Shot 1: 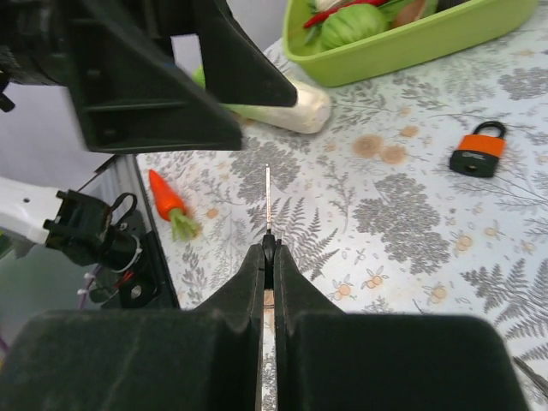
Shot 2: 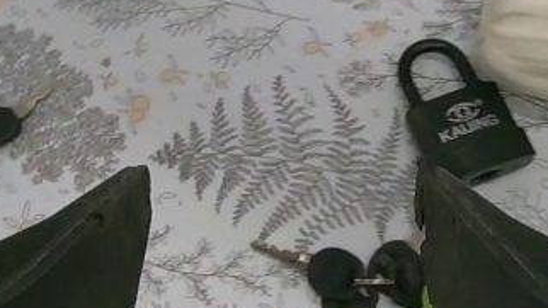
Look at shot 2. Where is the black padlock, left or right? Right
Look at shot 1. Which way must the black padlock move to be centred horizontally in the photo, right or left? Left
